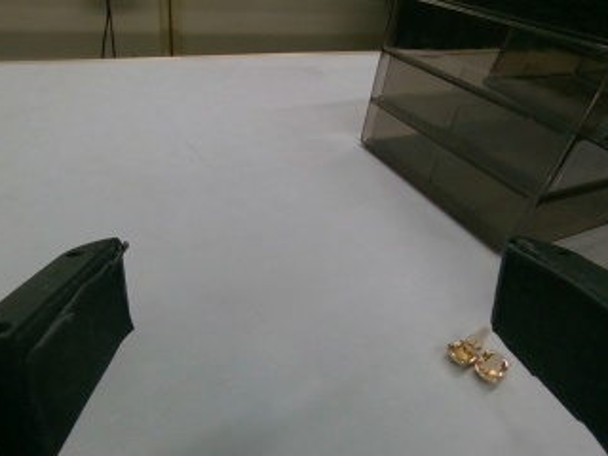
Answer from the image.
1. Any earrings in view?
Yes
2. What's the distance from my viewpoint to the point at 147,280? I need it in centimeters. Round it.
18cm
